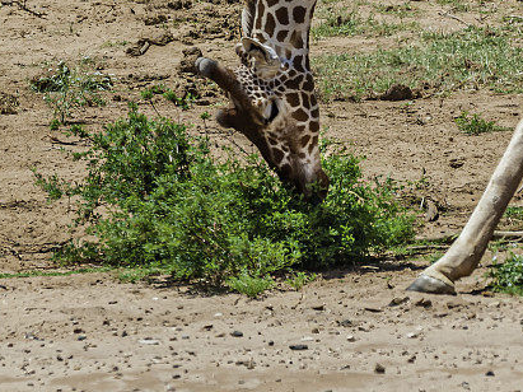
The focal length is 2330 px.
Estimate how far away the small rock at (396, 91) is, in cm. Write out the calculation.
Edges: (378, 96), (419, 94)
Real size ≈ 30.0 cm
Apparent size = sqrt((419 - 378)^2 + (96 - 94)^2) = 41 px
Depth = focal length * real size / apparent size = 2330 * 30.0 / 41 = 1704.9 cm
